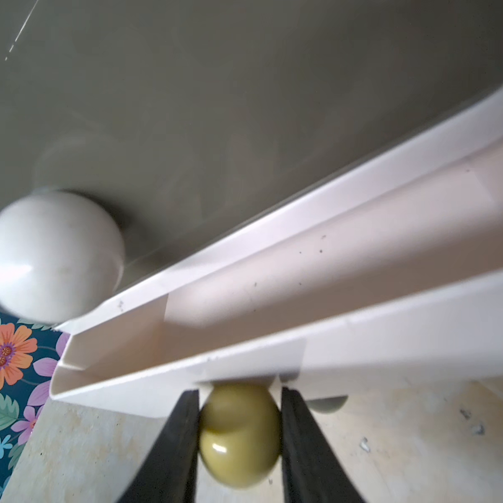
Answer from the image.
<question>Please report the distance between the lens and the round yellow knob @ (239, 453).
1. 2 inches
2. 3 inches</question>
<answer>2</answer>
